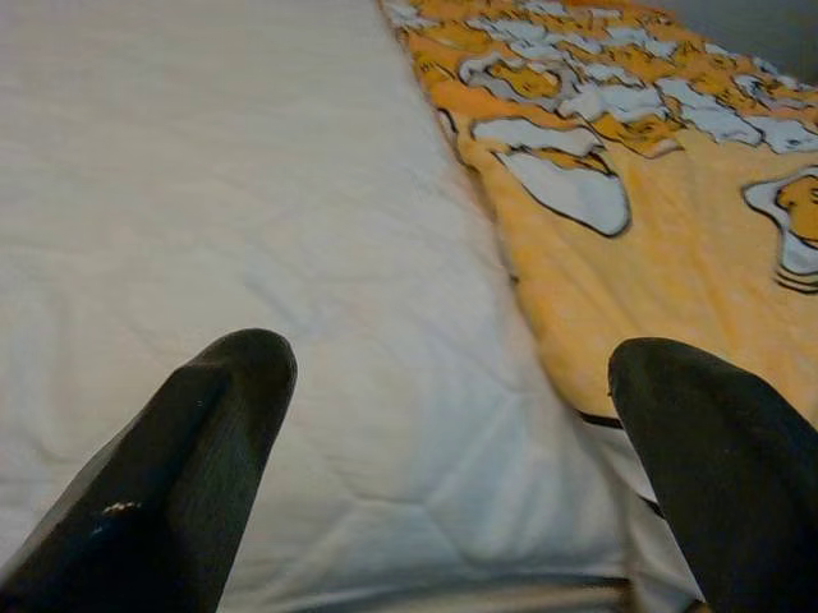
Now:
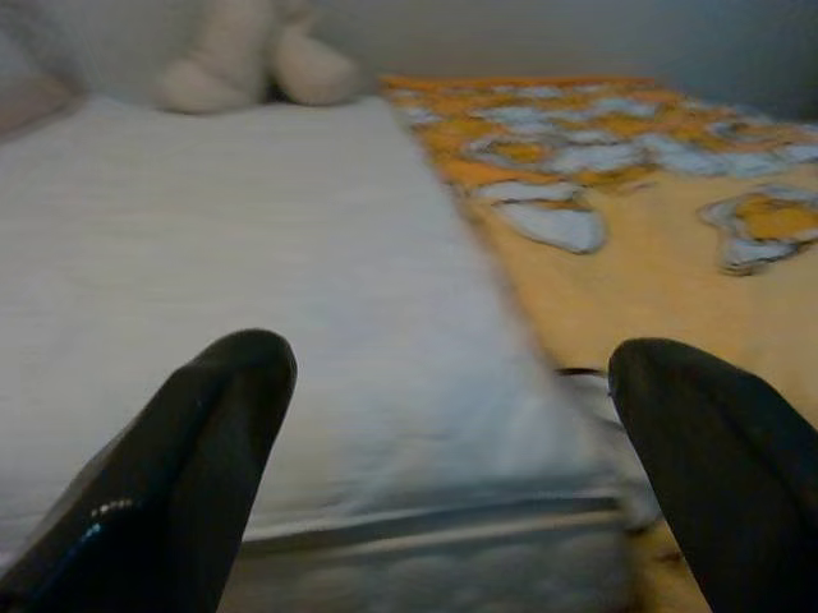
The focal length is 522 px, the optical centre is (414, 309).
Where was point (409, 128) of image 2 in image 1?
[395, 30]
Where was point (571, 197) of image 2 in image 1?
[591, 152]
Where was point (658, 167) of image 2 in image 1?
[690, 125]
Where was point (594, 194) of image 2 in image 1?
[618, 152]
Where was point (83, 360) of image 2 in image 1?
out of view
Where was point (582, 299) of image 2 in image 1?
[612, 307]
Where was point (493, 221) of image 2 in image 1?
[500, 176]
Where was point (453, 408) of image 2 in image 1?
[430, 450]
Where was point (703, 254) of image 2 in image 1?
[753, 254]
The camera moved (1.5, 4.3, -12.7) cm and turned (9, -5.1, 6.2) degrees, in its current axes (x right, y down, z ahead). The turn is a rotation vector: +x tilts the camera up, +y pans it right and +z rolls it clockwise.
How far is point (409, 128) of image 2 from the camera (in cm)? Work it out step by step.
Same point in image 1: (395, 30)
Lens distortion: small
Corrected for the turn = (395, 30) rotated by (-9, 5.1, -6.2) degrees = (417, 129)
Parallax in x = 417 - 409 = 8 px, too small to triangulate
Estimated depth: about 100.7 cm
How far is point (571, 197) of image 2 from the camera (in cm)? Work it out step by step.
Same point in image 1: (591, 152)
Lens distortion: small
Corrected for the turn = (591, 152) rotated by (-9, 5.1, -6.2) degrees = (623, 214)
Parallax in x = 623 - 571 = 52 px
Pixels from centre = 623 - 414 = 209 px
Depth = (focal length * move right - pixels from centre * move ahead) / parallax = (522 * 1.5 - 209 * (-12.7)) / 52 = (783 - (-2654.3)) / 52 = 3437.3 / 52 = 66.1 cm
